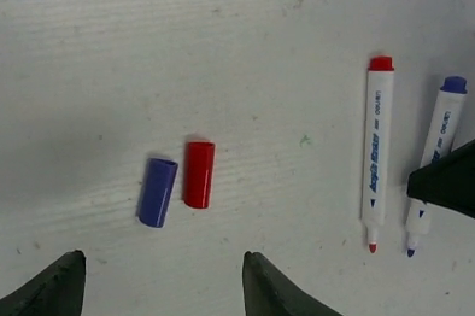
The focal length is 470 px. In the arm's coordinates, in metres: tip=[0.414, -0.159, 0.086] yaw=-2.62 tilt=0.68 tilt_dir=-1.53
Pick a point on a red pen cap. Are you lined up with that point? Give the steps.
Red pen cap: at (198, 173)
Spot straight below the gripper: (120, 198)
Gap right in the image ≈ 0.034 m
Gap up in the image ≈ 0.011 m
Image right, in the arm's axes = (cos(yaw), sin(yaw)) = (cos(-2.62), sin(-2.62)) = (-0.867, -0.498)
Image up, in the arm's axes = (-sin(yaw), cos(yaw)) = (0.498, -0.867)
Move = gap right · image right + gap up · image up = 0.034 · (-0.867, -0.498) + 0.011 · (0.498, -0.867) = (-0.024, -0.026) m
New position = tip + move = (0.414, -0.159) + (-0.024, -0.026) = (0.390, -0.185) m
Distance to move = √((-0.024)² + (-0.026)²) = 0.035 m
Lined up (within 0.02 m)? 0.035 ≥ 0.02, so no
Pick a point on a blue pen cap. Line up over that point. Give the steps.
Blue pen cap: at (160, 171)
Spot straight below the gripper: (120, 198)
Gap right in the image ≈ 0.016 m
Gap up in the image ≈ 0.012 m
Image right, in the arm's axes = (cos(yaw), sin(yaw)) = (cos(-2.62), sin(-2.62)) = (-0.867, -0.498)
Image up, in the arm's axes = (-sin(yaw), cos(yaw)) = (0.498, -0.867)
Move = gap right · image right + gap up · image up = 0.016 · (-0.867, -0.498) + 0.012 · (0.498, -0.867) = (-0.008, -0.018) m
New position = tip + move = (0.414, -0.159) + (-0.008, -0.018) = (0.406, -0.177) m
Distance to move = √((-0.008)² + (-0.018)²) = 0.01970 m
Lined up already (within 0.02 m)? 0.01970 < 0.02, so yes
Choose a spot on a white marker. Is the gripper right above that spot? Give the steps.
White marker: at (380, 69)
Spot straight below the gripper: (120, 198)
Gap right in the image ≈ 0.135 m
Gap up in the image ≈ 0.058 m
Image right, in the arm's axes = (cos(yaw), sin(yaw)) = (cos(-2.62), sin(-2.62)) = (-0.867, -0.498)
Image up, in the arm's axes = (-sin(yaw), cos(yaw)) = (0.498, -0.867)
Move = gap right · image right + gap up · image up = 0.135 · (-0.867, -0.498) + 0.058 · (0.498, -0.867) = (-0.088, -0.118) m
New position = tip + move = (0.414, -0.159) + (-0.088, -0.118) = (0.326, -0.277) m
Distance to move = √((-0.088)² + (-0.118)²) = 0.147 m
Lined up (within 0.02 m)? 0.147 ≥ 0.02, so no
